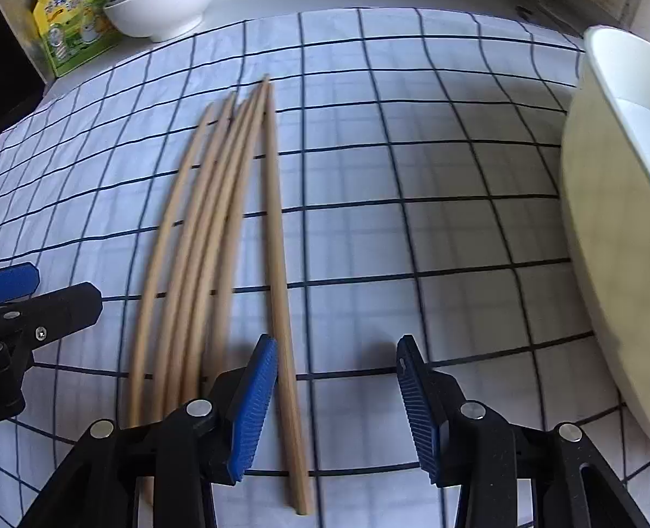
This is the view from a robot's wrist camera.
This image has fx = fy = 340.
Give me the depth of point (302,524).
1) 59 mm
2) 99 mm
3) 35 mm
2) 99 mm

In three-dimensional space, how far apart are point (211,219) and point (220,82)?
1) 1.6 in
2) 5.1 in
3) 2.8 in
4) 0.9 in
2) 5.1 in

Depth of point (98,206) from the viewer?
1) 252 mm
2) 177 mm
2) 177 mm

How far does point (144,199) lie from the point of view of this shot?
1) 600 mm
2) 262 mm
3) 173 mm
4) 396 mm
3) 173 mm

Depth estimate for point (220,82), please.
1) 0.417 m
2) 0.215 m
2) 0.215 m

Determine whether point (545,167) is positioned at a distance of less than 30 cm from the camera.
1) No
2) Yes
2) Yes

